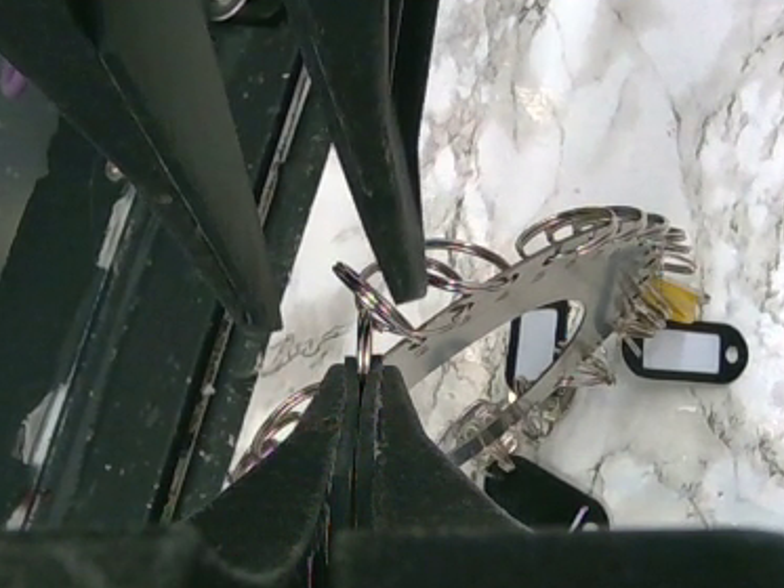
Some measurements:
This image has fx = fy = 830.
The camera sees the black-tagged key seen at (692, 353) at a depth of 298 mm.
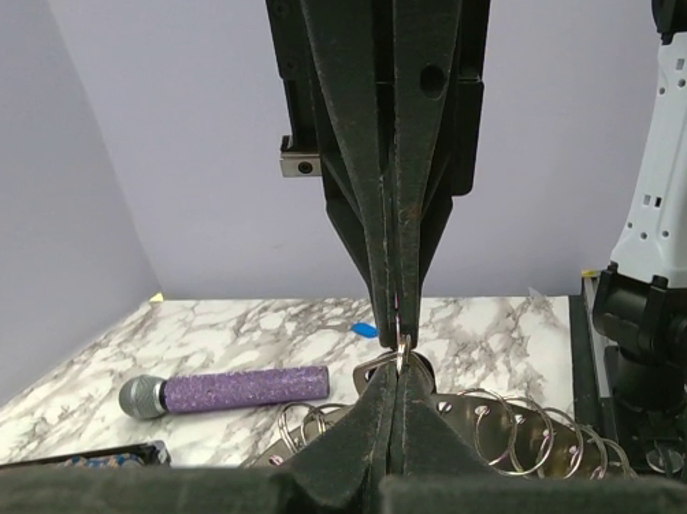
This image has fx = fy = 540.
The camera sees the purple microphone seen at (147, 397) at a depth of 600 mm.
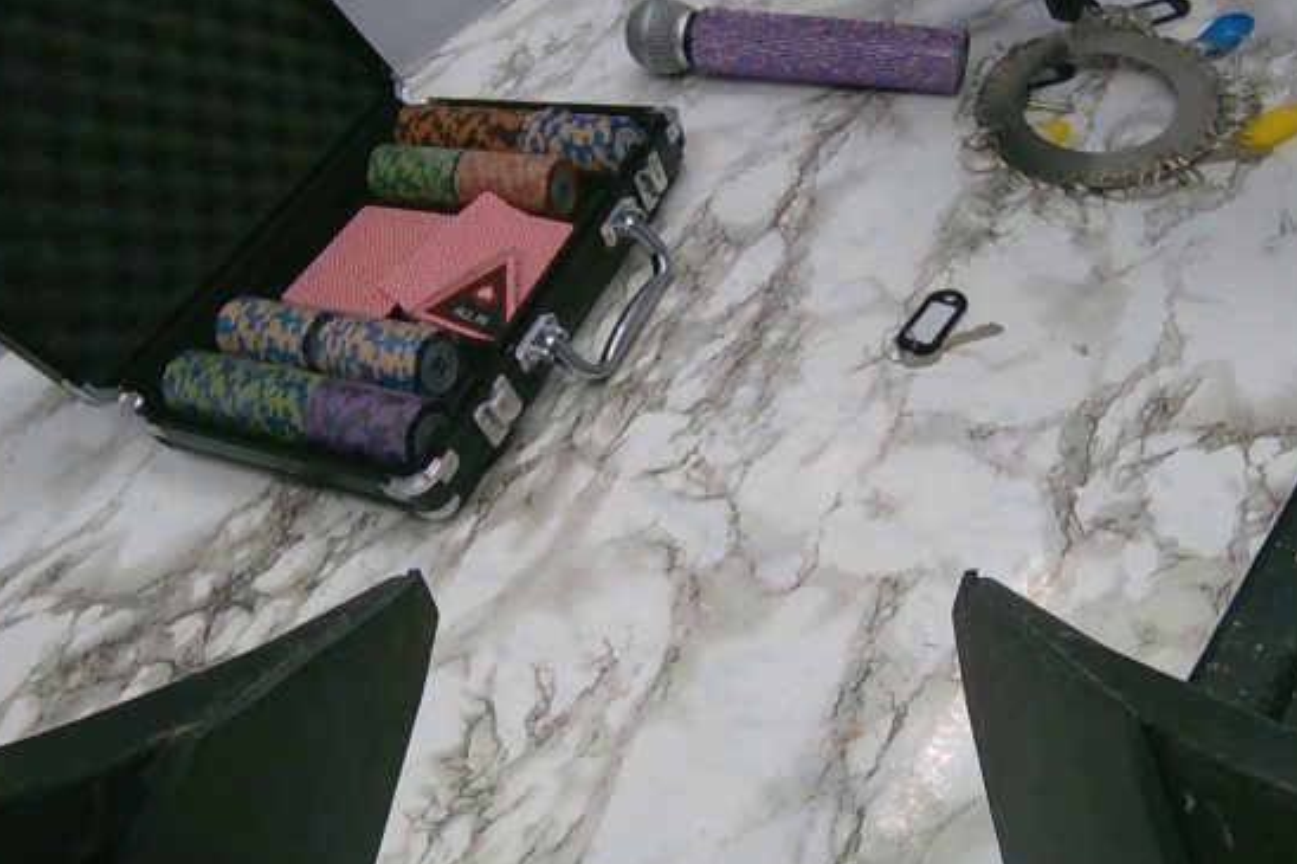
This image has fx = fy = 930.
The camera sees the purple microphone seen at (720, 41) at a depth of 616 mm.
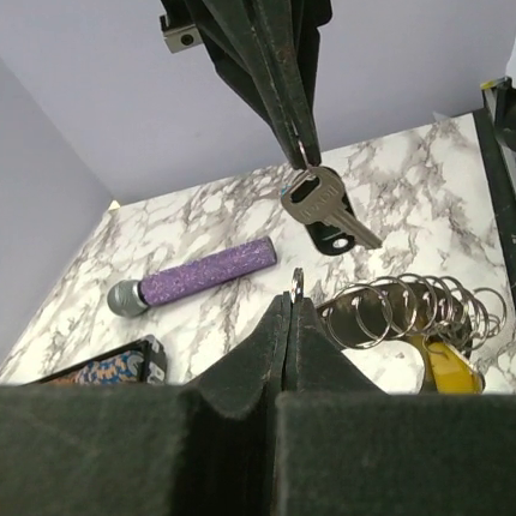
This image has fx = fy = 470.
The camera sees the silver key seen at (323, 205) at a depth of 193 mm.
